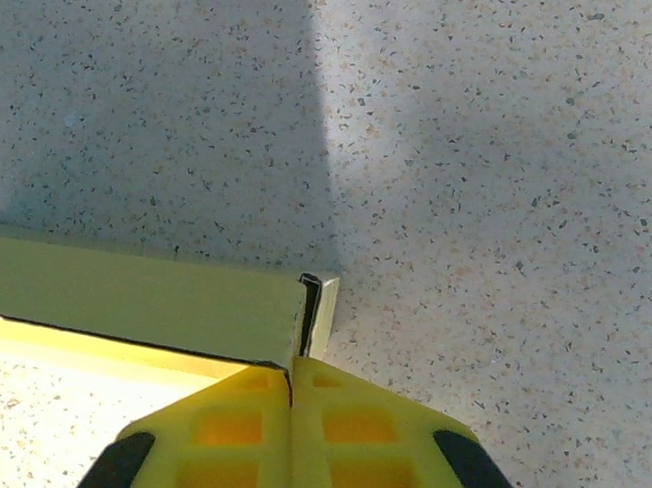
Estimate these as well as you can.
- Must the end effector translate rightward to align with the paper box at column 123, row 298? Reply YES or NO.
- NO
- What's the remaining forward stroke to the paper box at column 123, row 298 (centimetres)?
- 2.2 centimetres forward.
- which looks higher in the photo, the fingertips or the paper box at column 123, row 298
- The paper box at column 123, row 298.
